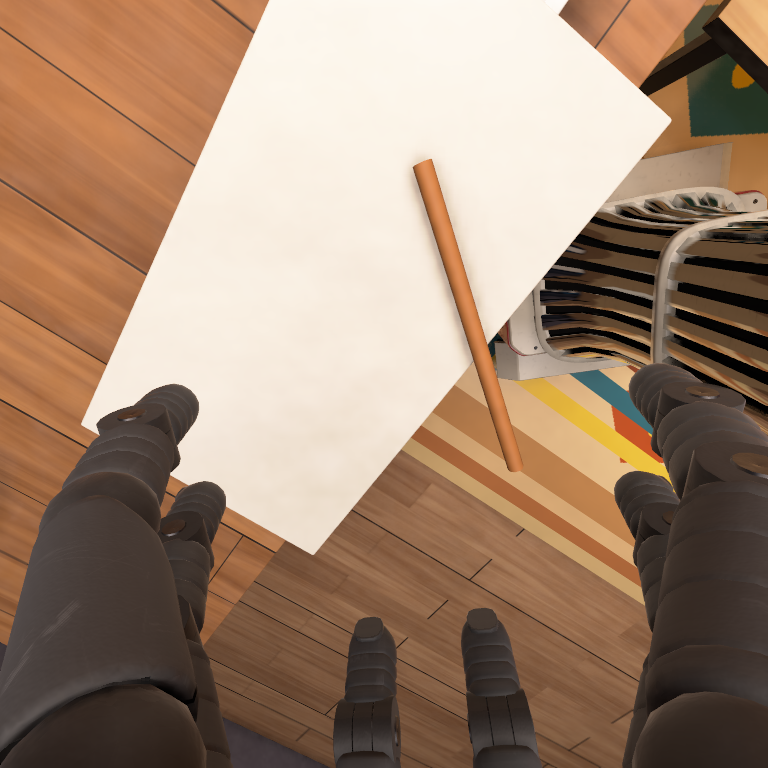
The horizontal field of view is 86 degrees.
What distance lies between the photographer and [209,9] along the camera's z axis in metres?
0.34

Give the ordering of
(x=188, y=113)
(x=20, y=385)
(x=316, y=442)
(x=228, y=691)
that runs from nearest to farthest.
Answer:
(x=316, y=442)
(x=188, y=113)
(x=20, y=385)
(x=228, y=691)

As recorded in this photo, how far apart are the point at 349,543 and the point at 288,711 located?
1.04m

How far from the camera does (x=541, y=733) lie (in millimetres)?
1835

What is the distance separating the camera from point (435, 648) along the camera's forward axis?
1.68 meters

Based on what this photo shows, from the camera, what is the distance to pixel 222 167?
253mm

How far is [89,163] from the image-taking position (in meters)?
0.39

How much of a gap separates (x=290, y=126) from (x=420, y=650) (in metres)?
1.92

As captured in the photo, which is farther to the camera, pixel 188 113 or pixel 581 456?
pixel 581 456

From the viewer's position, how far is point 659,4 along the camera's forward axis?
0.32 m

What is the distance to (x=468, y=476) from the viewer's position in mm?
1352

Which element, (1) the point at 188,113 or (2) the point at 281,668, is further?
(2) the point at 281,668

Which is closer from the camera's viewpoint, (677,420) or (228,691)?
(677,420)

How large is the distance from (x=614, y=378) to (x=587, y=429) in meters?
0.18

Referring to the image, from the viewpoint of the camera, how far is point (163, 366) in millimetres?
304

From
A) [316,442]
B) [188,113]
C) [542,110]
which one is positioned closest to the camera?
[542,110]

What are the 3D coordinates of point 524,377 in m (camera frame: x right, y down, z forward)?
(0.376, -0.017, 1.096)

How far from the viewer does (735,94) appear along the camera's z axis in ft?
3.08

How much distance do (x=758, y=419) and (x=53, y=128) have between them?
30.62 inches

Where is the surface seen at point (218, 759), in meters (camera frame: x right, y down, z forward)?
(-0.028, 0.063, 0.069)

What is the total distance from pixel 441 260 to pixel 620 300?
23.30 inches

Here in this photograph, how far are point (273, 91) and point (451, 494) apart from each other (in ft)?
4.33

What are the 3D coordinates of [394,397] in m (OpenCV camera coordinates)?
(0.008, 0.010, 0.302)
